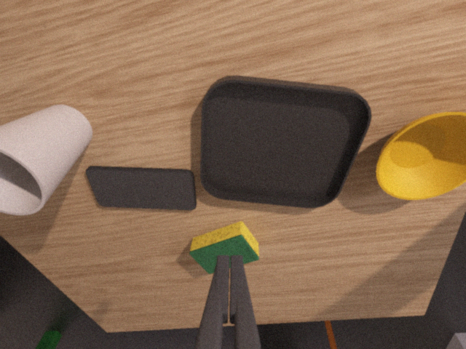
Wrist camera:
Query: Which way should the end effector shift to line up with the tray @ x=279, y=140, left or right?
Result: Hmm, right.
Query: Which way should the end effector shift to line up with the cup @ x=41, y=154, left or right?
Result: Hmm, left.
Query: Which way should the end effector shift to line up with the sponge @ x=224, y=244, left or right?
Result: Hmm, left.
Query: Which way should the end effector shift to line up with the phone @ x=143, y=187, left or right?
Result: Hmm, left.
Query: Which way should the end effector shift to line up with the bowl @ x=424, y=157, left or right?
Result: Hmm, right.
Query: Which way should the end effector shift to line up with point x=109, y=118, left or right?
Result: Hmm, left.
